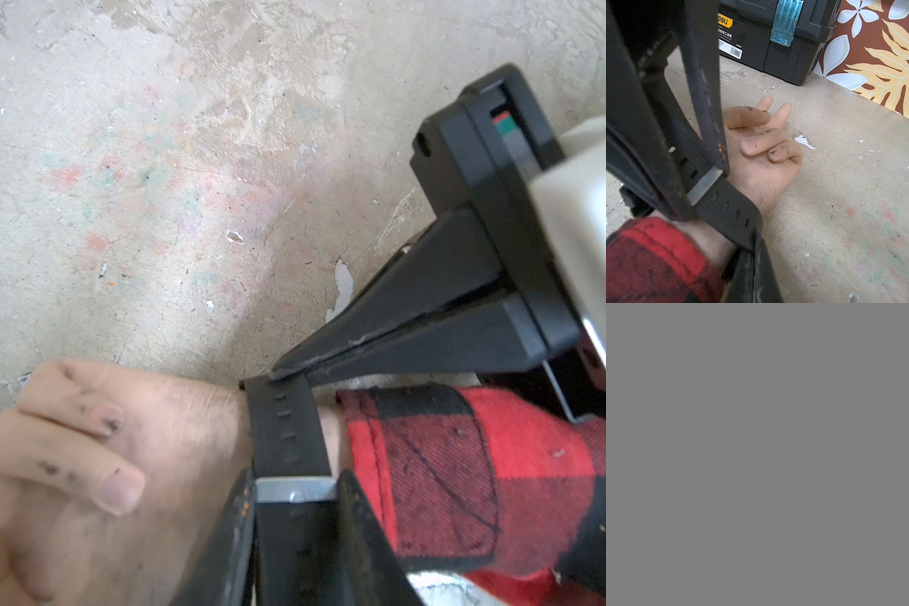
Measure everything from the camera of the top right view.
[request] right shift needed to reach the buckle at (x=704, y=185)?
1) Yes
2) No
[reply] 2
[request] What vertical correction in the tool frame aligns the tool tip with the buckle at (x=704, y=185)?
1) up by 4.0 cm
2) down by 4.0 cm
[reply] 1
[request] Depth estimate for the buckle at (x=704, y=185), please.
1) 7.8 cm
2) 14.6 cm
[reply] 1
